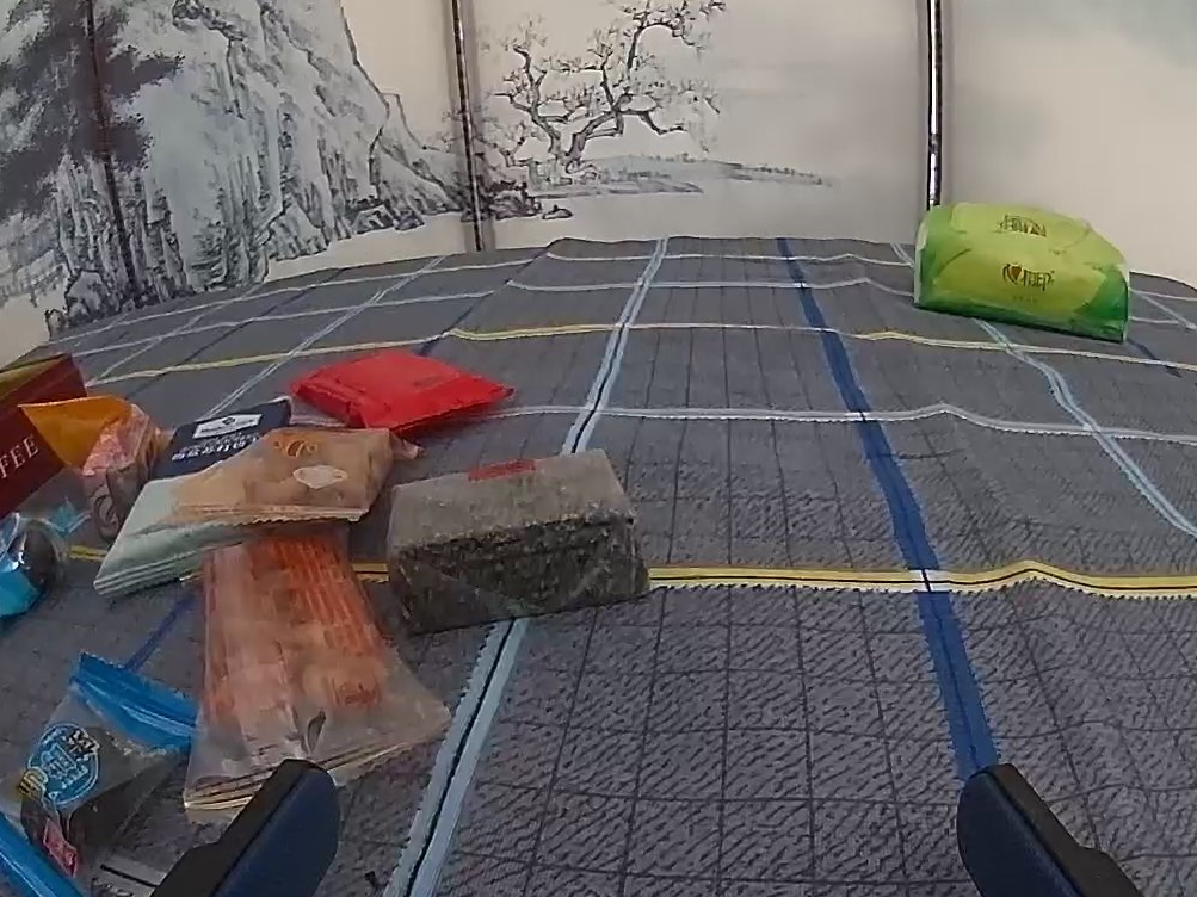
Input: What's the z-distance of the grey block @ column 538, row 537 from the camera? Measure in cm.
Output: 16.8 centimeters
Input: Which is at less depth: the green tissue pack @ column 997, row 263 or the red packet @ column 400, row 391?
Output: The red packet
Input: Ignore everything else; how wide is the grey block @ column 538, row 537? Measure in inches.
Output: 1.5 inches
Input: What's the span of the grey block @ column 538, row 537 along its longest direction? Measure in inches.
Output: 2.3 inches
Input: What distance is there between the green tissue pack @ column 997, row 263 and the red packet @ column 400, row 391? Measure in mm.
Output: 330 millimeters
